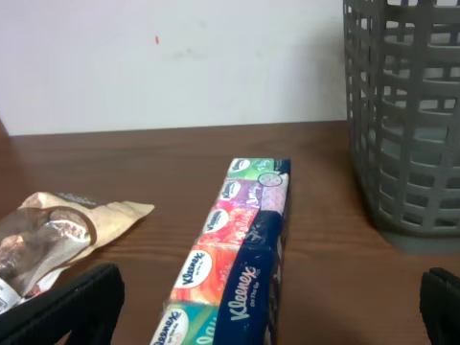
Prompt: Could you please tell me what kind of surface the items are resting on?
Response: They are resting on a dark brown surface that looks like a wooden tabletop.

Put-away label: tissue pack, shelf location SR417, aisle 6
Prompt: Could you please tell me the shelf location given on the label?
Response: Shelf location SR417

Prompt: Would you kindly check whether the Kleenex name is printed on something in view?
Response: Yes, the Kleenex name is printed on the colourful pack in the middle.

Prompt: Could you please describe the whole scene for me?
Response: A long, colourful Kleenex pack lies on a dark brown surface, with a beige, partly see-through bag to its left. A grey basket with holes in its sides stands at the right, and there is a plain white wall or panel behind. Dark gripper fingers show at the lower corners.

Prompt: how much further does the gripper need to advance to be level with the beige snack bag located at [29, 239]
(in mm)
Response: 179 mm ahead.

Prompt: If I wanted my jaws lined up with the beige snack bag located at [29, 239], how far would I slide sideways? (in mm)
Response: 245 mm to the left, more or less.

